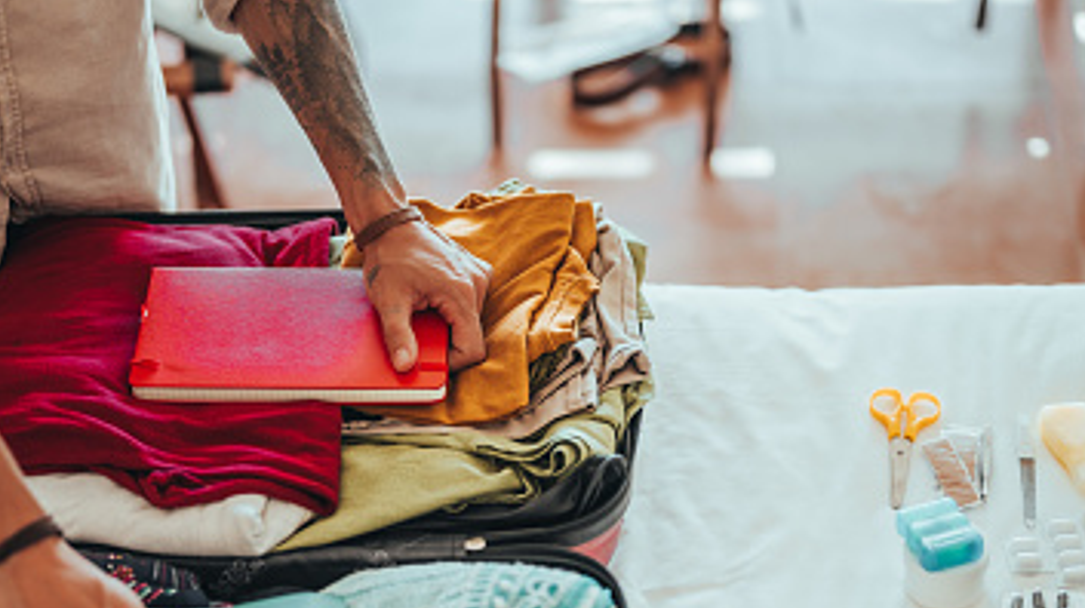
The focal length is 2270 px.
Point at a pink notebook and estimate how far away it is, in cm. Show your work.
Location: (275, 339)
Endpoints: (142, 327), (447, 354)
Apparent size = sqrt((447 - 142)^2 + (354 - 327)^2) = 306 px
Real size ≈ 22.9 cm
Depth = focal length * real size / apparent size = 2270 * 22.9 / 306 = 169.9 cm
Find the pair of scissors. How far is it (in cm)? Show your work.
Location: (902, 431)
Endpoints: (899, 505), (908, 397)
Apparent size = sqrt((908 - 899)^2 + (505 - 397)^2) = 108 px
Real size ≈ 8.5 cm
Depth = focal length * real size / apparent size = 2270 * 8.5 / 108 = 178.7 cm
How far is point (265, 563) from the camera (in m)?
1.59
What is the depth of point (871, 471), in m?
1.76
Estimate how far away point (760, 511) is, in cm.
174.5
